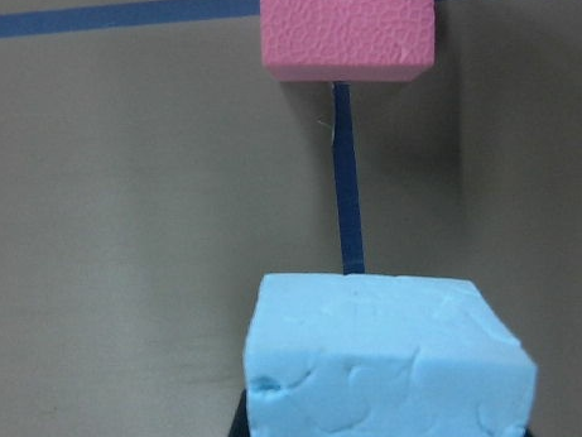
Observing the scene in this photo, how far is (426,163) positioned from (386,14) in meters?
0.084

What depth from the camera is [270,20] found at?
0.630ft

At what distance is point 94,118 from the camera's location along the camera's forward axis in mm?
262

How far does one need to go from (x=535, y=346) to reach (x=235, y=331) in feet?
0.455

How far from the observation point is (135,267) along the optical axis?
10.64 inches

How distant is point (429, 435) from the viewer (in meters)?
0.114

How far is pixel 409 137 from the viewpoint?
25.5 centimetres

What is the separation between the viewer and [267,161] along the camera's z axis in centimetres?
26.0

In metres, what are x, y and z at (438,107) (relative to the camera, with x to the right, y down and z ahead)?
(0.065, -0.049, 0.253)

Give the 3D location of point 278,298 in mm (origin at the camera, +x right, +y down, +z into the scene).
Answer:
(-3, 19, 141)

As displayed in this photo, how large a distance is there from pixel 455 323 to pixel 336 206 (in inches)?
5.36

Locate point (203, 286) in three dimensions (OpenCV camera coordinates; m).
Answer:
(-0.039, 0.031, 0.270)

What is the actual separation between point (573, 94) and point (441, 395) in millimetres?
188

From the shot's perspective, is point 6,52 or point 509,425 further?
point 6,52

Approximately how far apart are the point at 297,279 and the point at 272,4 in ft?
0.309

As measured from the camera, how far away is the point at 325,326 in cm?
12.5

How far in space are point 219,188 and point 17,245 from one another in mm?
95

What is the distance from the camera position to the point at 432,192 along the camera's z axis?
0.258m

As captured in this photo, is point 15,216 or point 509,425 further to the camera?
point 15,216

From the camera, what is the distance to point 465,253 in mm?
261
